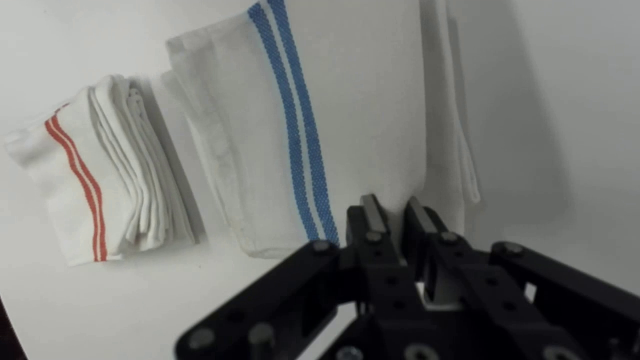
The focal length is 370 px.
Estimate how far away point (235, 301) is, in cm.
9.5
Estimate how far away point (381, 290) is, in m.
0.095
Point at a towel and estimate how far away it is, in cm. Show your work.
Pixel: (90, 155)
Edges: (66, 103), (126, 254)
Size in pixels = sqrt((126 - 66)^2 + (254 - 103)^2) = 162 px
Physical size: about 13.6 cm
Depth = focal length * physical size / size in pixels = 370 * 13.6 / 162 = 31.1 cm
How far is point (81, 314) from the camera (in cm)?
47.8
